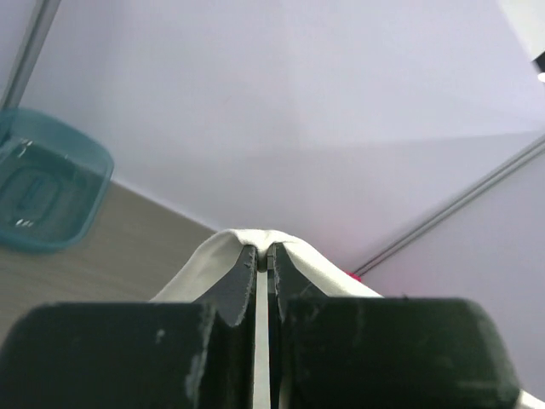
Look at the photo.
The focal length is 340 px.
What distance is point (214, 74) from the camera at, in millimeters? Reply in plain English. Point (214, 74) has a depth from the camera of 776 millimeters.
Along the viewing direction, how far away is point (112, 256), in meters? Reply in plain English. Relative to the camera, point (112, 256) sits at a depth of 0.761 meters.
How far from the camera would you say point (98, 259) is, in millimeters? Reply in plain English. Looking through the camera, point (98, 259) is about 730 millimeters away.
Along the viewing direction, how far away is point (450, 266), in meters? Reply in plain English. Looking through the camera, point (450, 266) is about 1.041 meters away.
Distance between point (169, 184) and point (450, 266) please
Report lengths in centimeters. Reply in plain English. In the real scene, point (169, 184) and point (450, 266) are separated by 89.5 centimeters, point to point.
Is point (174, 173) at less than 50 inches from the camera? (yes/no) yes
